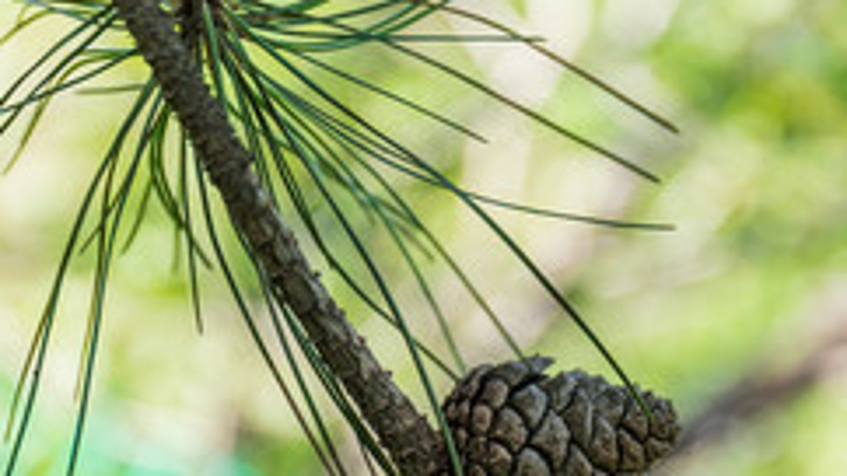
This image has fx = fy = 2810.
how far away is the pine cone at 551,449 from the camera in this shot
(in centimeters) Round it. 61
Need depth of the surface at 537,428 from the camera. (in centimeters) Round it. 61
